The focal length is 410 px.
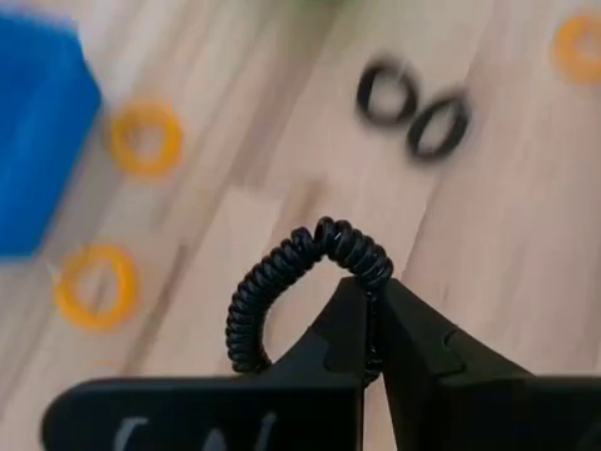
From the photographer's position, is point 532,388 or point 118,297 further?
point 118,297

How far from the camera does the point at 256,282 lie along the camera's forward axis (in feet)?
0.362

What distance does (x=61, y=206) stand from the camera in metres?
0.294

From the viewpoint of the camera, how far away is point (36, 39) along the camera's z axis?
0.881 ft

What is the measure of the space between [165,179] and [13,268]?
0.116m

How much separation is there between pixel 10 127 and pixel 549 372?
412mm

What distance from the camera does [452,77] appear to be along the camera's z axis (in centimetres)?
30.2

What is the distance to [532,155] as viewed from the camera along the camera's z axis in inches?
11.28

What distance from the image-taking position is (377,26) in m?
0.314

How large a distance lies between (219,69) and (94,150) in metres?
0.108

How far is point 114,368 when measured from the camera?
0.270m

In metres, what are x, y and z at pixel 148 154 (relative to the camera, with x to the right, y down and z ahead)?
(-0.108, -0.050, 0.299)

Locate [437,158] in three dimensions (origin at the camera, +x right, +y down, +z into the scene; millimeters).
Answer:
(99, -48, 285)

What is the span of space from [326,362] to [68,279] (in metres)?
0.272

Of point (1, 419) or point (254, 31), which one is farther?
point (254, 31)

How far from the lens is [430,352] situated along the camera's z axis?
6.4 cm

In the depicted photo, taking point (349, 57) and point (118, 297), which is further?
point (349, 57)
